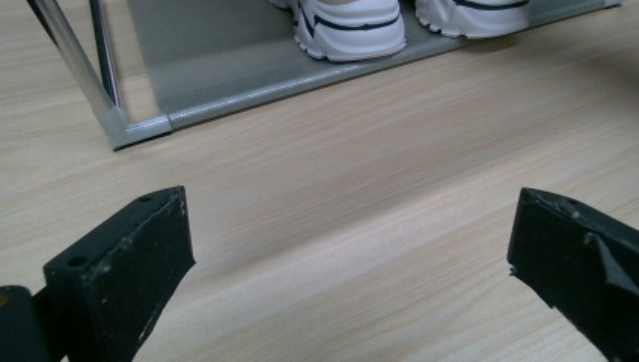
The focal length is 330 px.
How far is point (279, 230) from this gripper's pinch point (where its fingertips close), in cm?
6.8

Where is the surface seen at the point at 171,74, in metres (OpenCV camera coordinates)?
(-0.107, -0.077, 0.235)

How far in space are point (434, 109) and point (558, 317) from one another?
143 millimetres

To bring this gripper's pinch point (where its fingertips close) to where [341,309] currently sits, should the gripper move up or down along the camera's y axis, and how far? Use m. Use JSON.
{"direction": "down", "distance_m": 0.051}

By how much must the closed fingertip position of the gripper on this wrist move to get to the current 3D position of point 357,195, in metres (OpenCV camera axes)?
(0.012, 0.001, 0.073)

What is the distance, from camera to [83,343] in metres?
0.06

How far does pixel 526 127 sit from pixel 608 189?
60 mm

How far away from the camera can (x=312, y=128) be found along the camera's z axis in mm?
215

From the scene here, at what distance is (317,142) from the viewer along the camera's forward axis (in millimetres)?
208

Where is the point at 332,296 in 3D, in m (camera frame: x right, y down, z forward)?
(0.006, 0.054, 0.153)

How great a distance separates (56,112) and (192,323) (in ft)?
0.57

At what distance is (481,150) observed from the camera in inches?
8.32

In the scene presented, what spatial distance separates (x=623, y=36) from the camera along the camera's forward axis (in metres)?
0.30

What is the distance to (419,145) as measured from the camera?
211 mm

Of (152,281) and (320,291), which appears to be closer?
(152,281)

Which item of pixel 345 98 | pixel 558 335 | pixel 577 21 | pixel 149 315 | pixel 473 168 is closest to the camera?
pixel 149 315

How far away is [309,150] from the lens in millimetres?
205

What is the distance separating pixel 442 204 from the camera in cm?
18.5

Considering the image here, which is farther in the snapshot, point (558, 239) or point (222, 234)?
point (222, 234)

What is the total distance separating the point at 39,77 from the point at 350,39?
0.22m

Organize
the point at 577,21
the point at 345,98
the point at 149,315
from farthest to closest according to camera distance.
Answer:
the point at 577,21
the point at 345,98
the point at 149,315

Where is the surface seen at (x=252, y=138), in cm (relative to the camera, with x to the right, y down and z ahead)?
(-4.3, -2.7, 20.8)

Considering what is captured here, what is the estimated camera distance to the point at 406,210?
0.18m

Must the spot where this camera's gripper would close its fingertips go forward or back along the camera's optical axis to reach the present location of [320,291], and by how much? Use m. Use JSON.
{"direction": "forward", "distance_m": 0.040}

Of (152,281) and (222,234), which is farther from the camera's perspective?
(222,234)

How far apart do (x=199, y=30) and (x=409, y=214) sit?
8.84 inches
